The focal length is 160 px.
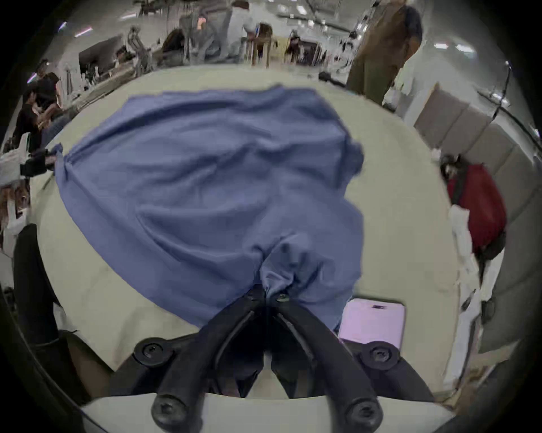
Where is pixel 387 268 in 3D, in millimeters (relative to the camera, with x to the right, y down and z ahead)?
(108, 48, 119)

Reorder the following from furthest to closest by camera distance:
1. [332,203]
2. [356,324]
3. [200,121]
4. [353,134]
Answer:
[353,134] → [200,121] → [332,203] → [356,324]

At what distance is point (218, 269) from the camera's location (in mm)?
100

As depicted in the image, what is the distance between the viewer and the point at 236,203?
120 millimetres

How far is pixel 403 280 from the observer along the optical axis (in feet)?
0.374

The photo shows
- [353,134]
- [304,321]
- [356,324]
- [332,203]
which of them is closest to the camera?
[304,321]

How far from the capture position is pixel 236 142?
5.94 inches

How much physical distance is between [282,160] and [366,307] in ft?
0.489

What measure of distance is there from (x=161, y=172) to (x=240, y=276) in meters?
0.121

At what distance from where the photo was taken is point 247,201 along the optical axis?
12.1 centimetres

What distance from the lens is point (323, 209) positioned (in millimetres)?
129

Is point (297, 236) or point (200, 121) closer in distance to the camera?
point (297, 236)

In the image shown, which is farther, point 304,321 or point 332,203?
point 332,203

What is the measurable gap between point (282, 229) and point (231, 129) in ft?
0.428

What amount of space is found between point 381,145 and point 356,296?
285 mm

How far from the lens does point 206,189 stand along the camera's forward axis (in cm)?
12.5

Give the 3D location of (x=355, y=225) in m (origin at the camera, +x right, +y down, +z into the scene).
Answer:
(0.074, 0.007, 0.129)

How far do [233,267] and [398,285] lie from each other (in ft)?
0.489

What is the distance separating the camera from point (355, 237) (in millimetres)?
123

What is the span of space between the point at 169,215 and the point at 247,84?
1.200 ft

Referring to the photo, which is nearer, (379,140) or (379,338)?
(379,338)

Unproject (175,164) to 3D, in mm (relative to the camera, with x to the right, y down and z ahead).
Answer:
(-91, -50, 130)

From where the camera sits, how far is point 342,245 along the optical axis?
11.6 cm
